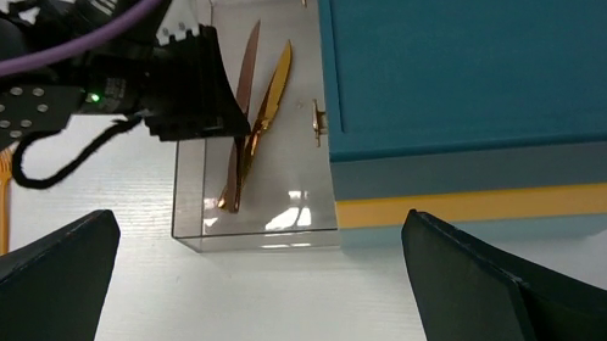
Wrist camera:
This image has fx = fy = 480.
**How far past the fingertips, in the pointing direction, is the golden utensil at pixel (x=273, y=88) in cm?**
33.3

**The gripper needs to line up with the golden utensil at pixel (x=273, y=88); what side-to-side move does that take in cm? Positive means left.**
-1.7

